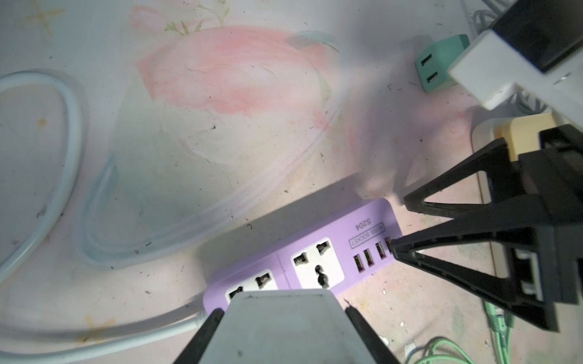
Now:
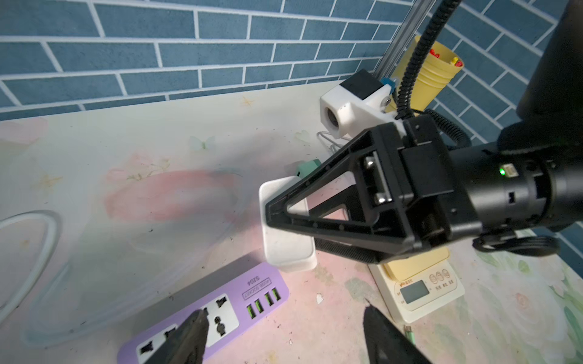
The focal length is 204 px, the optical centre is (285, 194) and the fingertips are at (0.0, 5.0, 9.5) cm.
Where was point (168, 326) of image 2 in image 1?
[261, 270]
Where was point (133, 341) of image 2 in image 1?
[218, 276]
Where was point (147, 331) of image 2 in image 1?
[233, 270]
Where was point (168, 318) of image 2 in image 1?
[260, 260]
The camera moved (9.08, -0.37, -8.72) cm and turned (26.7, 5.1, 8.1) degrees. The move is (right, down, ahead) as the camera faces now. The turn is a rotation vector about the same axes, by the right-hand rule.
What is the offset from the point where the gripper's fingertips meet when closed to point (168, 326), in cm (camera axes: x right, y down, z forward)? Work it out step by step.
Same point in image 1: (261, 270)
Lens distortion: small
Without the rotation = (261, 270) rotated by (-26.7, -5.1, -8.1) degrees = (253, 422)
Parallax in y = 422 - 326 = 96 px
Pixels from centre = 422 - 194 = 228 px
Depth = (focal length · move down - pixels from centre · move ahead) / parallax = (204 · (-0.37) - 228 · (-8.72)) / 96 = (-75.48 - (-1988.16)) / 96 = 1912.68 / 96 = 19.9 cm
Right of the camera ≈ -11.3 cm
Down from the camera ≈ 12.0 cm
From the fingertips = (right, down, depth) - fingertips = (-11.3, 12.0, 19.9) - (0.0, 5.0, 9.5) = (-11.3, 7.0, 10.4) cm
If I closed now, would that point be between the fingertips? no
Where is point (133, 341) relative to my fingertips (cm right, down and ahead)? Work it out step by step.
Same point in image 1: (218, 276)
Lens distortion: small
Without the rotation = (218, 276) rotated by (-26.7, -5.1, -8.1) degrees = (190, 450)
Parallax in y = 450 - 341 = 109 px
Pixels from centre = 450 - 194 = 256 px
Depth = (focal length · move down - pixels from centre · move ahead) / parallax = (204 · (-0.37) - 256 · (-8.72)) / 109 = (-75.48 - (-2232.32)) / 109 = 2156.84 / 109 = 19.8 cm
Right of the camera ≈ -14.8 cm
Down from the camera ≈ 13.3 cm
From the fingertips = (right, down, depth) - fingertips = (-14.8, 13.3, 19.8) - (0.0, 5.0, 9.5) = (-14.8, 8.3, 10.3) cm
If I closed now, would that point be between the fingertips? no
